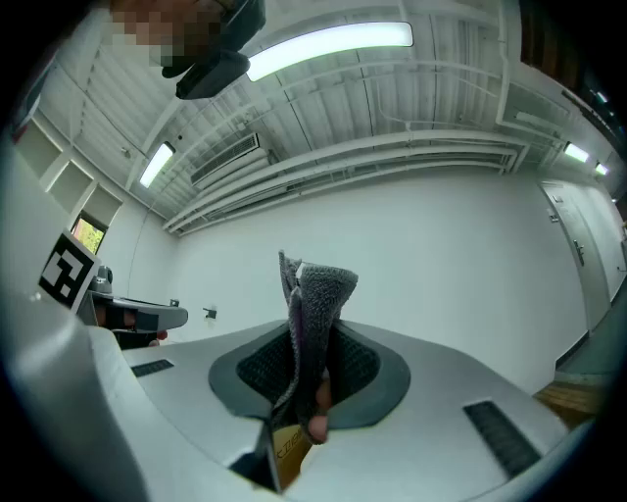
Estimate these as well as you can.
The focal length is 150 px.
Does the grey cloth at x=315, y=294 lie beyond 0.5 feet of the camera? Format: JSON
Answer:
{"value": false}
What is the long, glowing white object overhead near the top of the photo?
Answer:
a ceiling light
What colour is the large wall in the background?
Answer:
The wall is white.
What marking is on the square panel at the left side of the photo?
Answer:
It has a black-and-white blocky marker pattern, like a fiducial tag.
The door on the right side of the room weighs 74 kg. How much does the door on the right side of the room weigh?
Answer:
The door weighs 74 kg.
